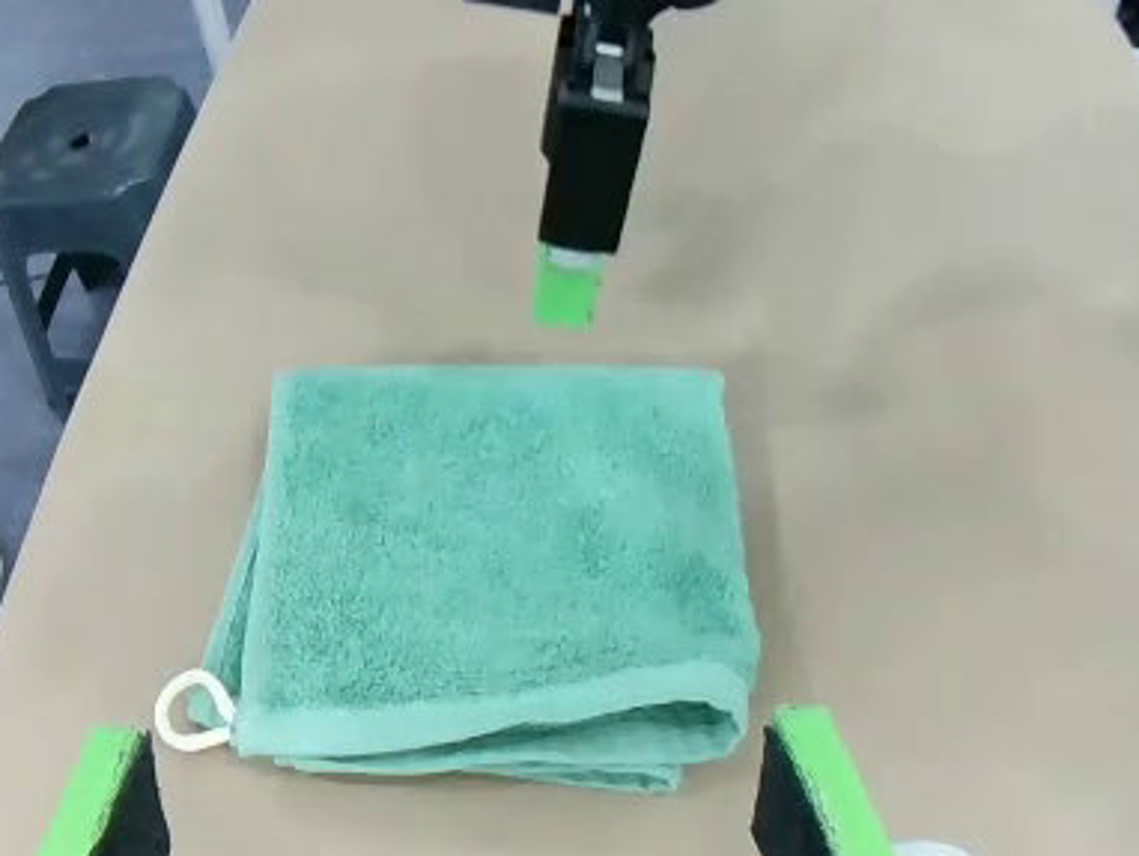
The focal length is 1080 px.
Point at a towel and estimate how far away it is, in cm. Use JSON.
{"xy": [493, 577], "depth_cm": 41.0}
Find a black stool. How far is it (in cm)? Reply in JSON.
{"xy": [76, 177], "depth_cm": 131.4}
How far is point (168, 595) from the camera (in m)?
0.418
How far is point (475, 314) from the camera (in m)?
0.491
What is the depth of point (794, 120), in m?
0.559
